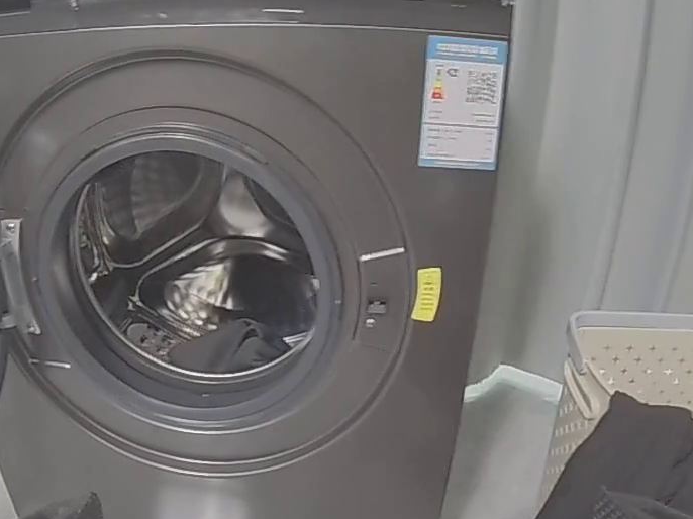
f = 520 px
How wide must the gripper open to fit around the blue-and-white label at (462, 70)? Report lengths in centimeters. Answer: Approximately 6.8 cm.
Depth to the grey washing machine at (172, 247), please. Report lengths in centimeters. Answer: Roughly 81.6 cm from the viewpoint.
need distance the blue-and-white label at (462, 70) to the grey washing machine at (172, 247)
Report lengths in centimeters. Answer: ~56.3 cm
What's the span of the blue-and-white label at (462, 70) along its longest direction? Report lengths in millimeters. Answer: 109 mm, roughly.
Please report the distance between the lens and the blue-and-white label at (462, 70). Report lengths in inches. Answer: Depth: 16.5 in.
